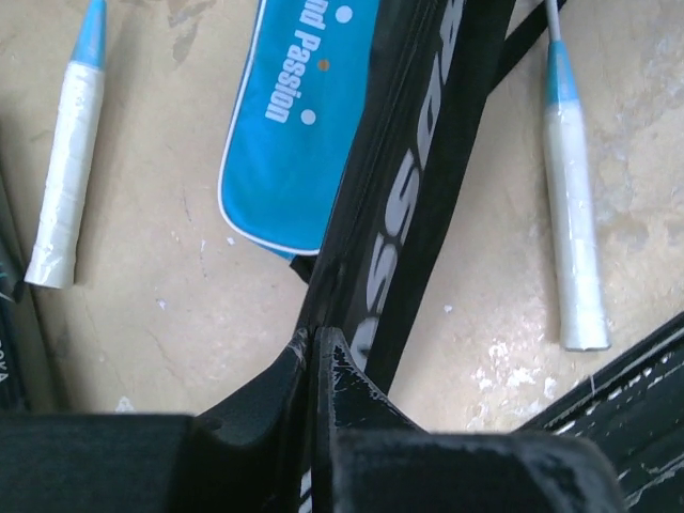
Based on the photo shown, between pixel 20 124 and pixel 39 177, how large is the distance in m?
0.045

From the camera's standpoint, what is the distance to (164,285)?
0.345m

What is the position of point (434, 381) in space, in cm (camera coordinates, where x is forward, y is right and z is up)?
(32.7, 6.6, -8.9)

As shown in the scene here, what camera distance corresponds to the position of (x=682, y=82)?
0.312 m

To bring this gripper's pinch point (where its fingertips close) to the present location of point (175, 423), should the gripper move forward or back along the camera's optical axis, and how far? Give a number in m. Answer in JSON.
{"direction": "back", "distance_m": 0.113}

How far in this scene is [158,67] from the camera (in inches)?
13.68

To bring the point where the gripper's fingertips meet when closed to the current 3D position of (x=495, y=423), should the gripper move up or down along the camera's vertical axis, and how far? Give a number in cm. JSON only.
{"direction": "down", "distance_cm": 9.2}

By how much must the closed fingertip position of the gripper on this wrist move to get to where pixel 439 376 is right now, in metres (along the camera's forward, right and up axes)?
(0.178, 0.076, -0.059)

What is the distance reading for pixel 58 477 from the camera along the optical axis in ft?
0.102

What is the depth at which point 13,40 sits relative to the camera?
1.177 ft

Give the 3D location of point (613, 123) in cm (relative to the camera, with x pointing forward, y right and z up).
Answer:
(31.7, 19.0, 9.3)

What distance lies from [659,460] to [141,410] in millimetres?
371

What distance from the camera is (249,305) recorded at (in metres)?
0.339

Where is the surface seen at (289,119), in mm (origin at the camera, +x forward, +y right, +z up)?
(321, -37, 96)

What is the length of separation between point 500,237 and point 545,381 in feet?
0.347

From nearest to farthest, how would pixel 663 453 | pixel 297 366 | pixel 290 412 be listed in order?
1. pixel 290 412
2. pixel 297 366
3. pixel 663 453

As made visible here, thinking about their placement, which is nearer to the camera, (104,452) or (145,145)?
(104,452)

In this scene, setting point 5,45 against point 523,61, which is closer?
point 523,61

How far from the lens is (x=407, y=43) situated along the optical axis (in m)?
0.161

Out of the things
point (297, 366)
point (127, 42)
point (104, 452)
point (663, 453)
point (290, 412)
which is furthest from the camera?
point (127, 42)

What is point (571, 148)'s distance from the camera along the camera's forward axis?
0.974 feet

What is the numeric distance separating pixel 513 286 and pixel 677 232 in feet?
0.385

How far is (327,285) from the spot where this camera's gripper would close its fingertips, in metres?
0.025

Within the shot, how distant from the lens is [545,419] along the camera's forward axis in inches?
12.53

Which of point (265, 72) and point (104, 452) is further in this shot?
point (265, 72)

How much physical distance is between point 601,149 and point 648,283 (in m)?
0.099

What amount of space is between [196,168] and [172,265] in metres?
0.075
